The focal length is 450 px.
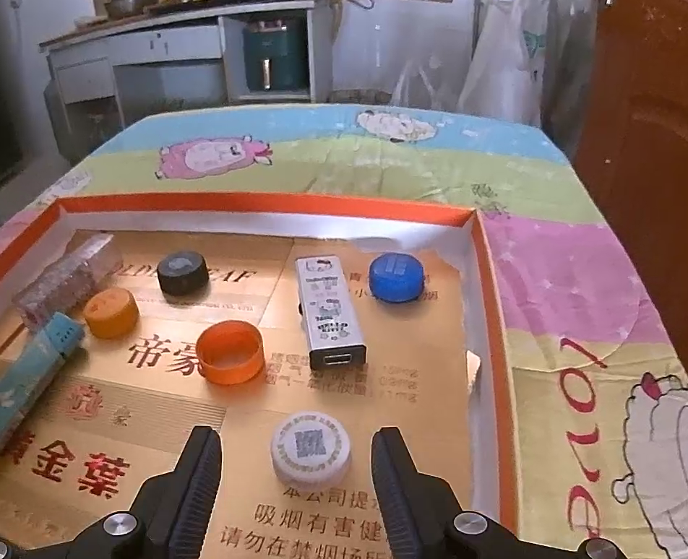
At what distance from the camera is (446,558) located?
6.8 centimetres

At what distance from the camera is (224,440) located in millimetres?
168

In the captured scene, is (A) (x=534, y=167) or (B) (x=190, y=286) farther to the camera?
(A) (x=534, y=167)

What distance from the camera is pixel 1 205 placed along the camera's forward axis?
181.5cm

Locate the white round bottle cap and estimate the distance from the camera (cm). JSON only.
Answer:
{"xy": [312, 448], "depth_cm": 15.3}

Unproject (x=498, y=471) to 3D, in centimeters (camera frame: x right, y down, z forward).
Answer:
(5.6, 6.7, 14.1)

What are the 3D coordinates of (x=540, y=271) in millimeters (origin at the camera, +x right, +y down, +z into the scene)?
(127, -7, 268)

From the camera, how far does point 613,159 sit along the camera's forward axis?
2.371 ft

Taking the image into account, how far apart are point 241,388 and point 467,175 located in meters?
0.280

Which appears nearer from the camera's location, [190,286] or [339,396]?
[339,396]

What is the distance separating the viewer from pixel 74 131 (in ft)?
5.724

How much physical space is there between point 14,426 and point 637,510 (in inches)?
11.22

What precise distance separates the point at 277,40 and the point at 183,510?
1718 millimetres

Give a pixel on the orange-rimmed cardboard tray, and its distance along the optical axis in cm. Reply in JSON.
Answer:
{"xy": [496, 334], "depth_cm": 18.2}

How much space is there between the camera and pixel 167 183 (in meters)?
0.369

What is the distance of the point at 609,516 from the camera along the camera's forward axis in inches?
5.55

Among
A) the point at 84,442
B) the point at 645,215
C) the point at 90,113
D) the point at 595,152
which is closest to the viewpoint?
the point at 84,442

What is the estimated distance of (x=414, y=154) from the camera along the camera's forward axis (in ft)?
1.338

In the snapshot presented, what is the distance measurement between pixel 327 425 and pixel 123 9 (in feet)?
6.261
